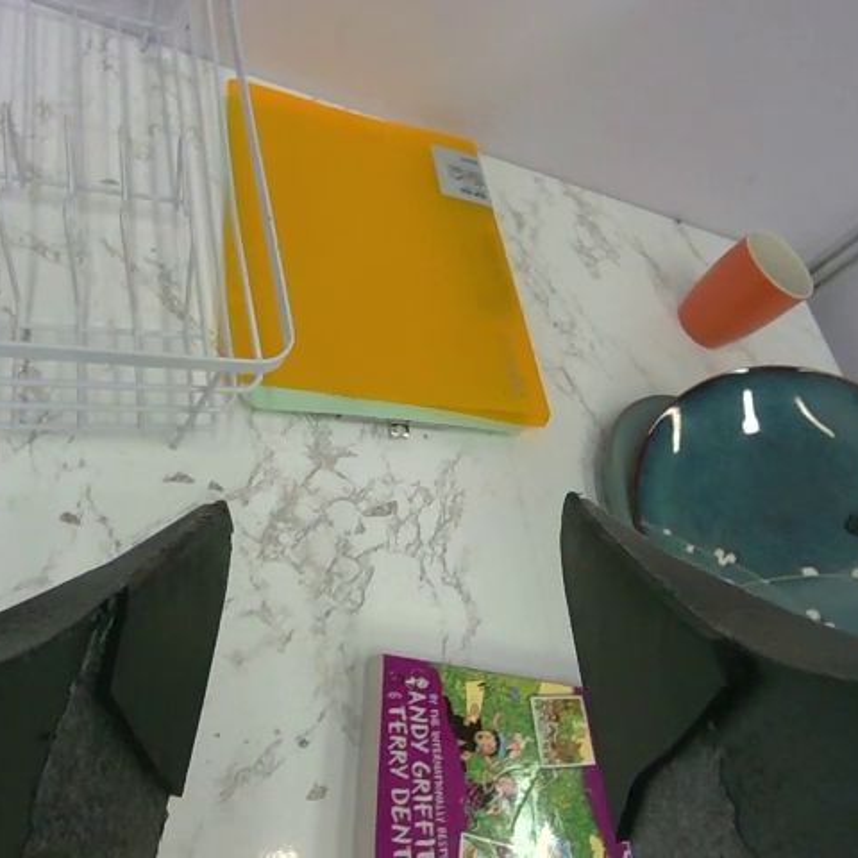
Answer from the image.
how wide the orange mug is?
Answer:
73 millimeters.
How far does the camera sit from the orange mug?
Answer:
634 millimeters.
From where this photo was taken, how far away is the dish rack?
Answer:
423 millimeters.
